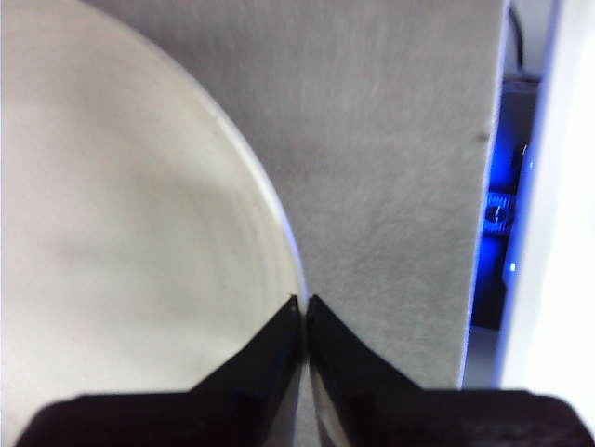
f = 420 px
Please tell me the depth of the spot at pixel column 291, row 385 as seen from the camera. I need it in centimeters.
roughly 10 centimeters
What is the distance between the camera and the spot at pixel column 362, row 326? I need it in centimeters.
roughly 33 centimeters
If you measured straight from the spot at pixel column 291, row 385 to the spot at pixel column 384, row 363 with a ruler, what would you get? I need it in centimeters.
roughly 3 centimeters
